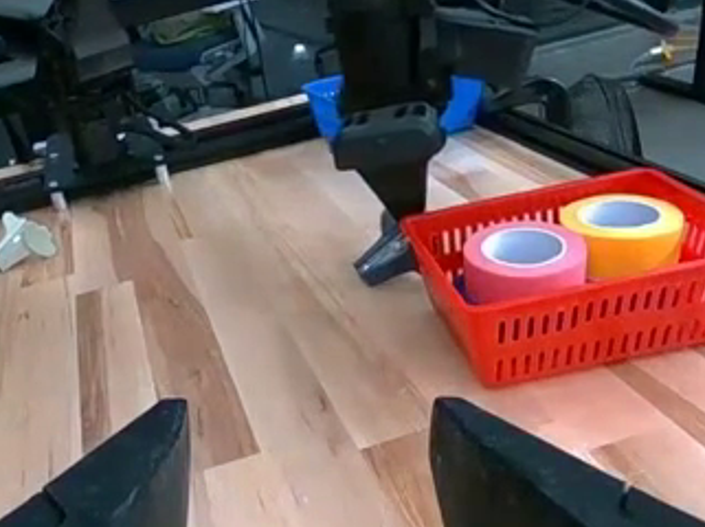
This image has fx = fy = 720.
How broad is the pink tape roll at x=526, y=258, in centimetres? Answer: My estimate is 5.7 cm.
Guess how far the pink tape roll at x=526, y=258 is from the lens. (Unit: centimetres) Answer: It's roughly 36.9 cm from the lens.
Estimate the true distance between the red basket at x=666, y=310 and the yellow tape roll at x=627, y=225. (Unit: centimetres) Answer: That's roughly 5.7 cm.
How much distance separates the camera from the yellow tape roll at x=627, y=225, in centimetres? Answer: Approximately 37.7 cm.
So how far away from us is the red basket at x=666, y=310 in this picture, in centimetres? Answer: Around 34.1 cm.
